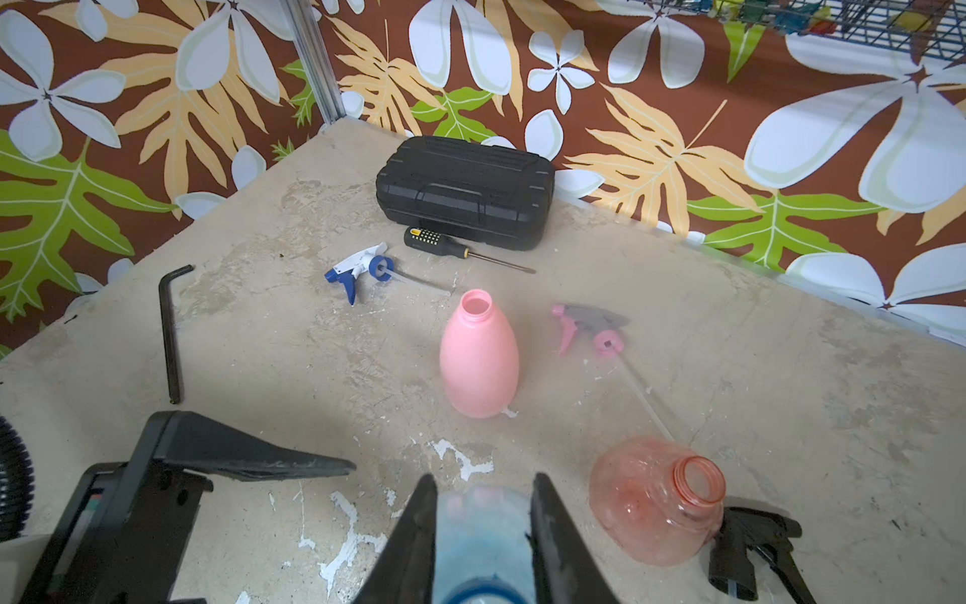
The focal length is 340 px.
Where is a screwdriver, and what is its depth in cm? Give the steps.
Position in the image: (424, 240)
Edge pixels: (404, 234), (535, 272)
Size in the image = √((535 − 404)² + (272 − 234)²) = 136 px
Physical size ≈ 19.0 cm
Depth = focal length × physical size / size in the image = 340 × 19.0 / 136 = 47.5 cm
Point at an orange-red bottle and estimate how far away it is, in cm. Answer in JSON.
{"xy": [655, 487], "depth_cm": 23.2}
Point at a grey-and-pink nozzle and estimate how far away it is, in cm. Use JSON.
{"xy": [591, 319], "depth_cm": 40.8}
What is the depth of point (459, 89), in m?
0.560
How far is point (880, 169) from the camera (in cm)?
35.7
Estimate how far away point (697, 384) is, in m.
0.379
